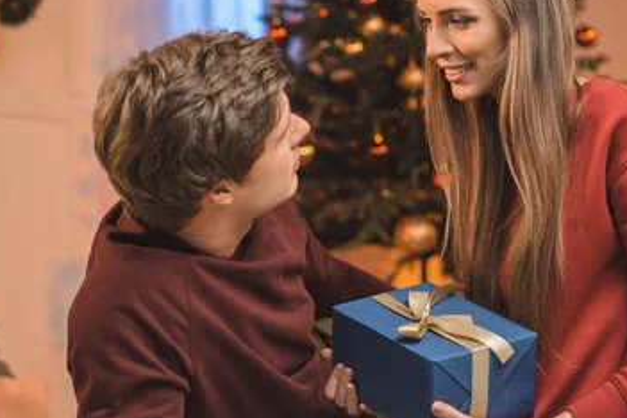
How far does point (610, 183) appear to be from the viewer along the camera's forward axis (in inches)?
60.5

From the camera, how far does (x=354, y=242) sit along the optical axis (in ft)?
13.5

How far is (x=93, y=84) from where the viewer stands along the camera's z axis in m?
4.72

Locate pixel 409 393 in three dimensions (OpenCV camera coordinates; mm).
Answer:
(113, 217, 1458)

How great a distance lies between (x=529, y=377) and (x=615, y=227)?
8.6 inches

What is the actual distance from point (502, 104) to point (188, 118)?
0.41 metres

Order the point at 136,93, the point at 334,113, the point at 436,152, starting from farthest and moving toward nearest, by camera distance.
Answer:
the point at 334,113 > the point at 436,152 > the point at 136,93

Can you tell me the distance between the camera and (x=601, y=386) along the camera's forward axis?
1.47 meters

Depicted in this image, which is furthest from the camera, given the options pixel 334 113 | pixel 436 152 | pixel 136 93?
pixel 334 113

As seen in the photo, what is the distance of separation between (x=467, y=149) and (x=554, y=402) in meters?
0.38

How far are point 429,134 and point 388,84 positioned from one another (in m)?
2.45

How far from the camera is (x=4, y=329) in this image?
441 centimetres

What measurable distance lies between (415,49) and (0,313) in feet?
5.72

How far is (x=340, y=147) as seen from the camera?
13.8 ft

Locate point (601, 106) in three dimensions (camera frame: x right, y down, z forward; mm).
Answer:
(355, -127, 1564)

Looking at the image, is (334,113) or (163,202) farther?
(334,113)

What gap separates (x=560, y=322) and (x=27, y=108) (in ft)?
10.8

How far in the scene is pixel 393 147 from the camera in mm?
4115

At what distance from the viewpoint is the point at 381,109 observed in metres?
4.14

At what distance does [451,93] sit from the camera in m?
1.72

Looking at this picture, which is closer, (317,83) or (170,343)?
(170,343)

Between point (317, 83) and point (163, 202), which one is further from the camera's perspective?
point (317, 83)

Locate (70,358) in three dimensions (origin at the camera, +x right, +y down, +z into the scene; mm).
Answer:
(-301, 185, 1517)
